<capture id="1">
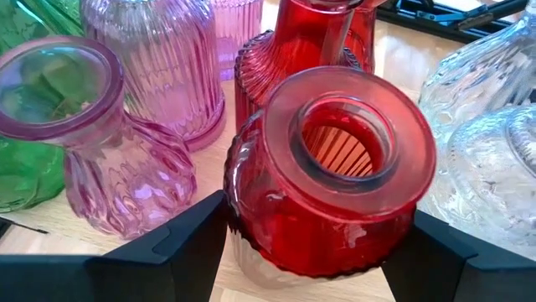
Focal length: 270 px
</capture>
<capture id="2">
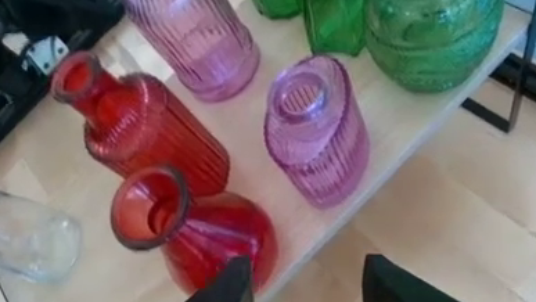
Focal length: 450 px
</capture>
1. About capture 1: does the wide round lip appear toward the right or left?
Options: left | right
left
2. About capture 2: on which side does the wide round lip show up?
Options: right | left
left
